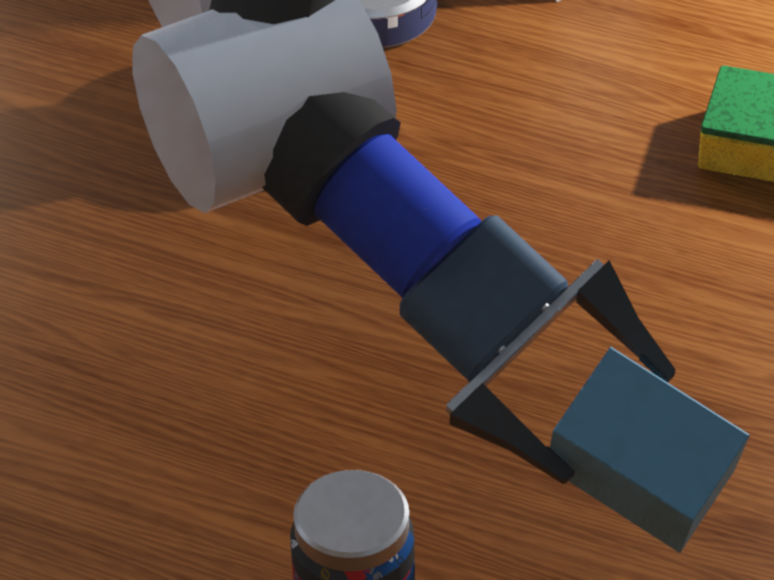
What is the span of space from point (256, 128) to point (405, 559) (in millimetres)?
253

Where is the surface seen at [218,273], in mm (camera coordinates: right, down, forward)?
(-107, -11, 1774)

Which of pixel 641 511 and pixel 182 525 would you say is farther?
pixel 182 525

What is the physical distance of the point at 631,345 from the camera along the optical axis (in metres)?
1.534

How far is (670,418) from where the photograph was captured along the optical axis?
1.482 m

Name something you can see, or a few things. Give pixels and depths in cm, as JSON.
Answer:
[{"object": "block", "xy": [646, 449], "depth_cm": 147.7}]

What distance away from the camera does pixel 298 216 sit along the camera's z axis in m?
1.557

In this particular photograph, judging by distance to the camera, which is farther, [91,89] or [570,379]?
[91,89]

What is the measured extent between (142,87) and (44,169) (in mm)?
271

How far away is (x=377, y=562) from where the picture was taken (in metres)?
1.450

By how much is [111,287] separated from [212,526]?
0.694 ft

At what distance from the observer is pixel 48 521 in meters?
1.630

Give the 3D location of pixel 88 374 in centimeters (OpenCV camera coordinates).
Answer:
(-18.3, 5.2, 171.3)

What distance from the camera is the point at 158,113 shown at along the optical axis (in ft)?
5.196

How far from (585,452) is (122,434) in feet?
1.086

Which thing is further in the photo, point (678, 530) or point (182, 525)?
point (182, 525)

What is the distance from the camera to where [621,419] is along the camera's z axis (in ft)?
4.863

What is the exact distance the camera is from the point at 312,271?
5.820ft
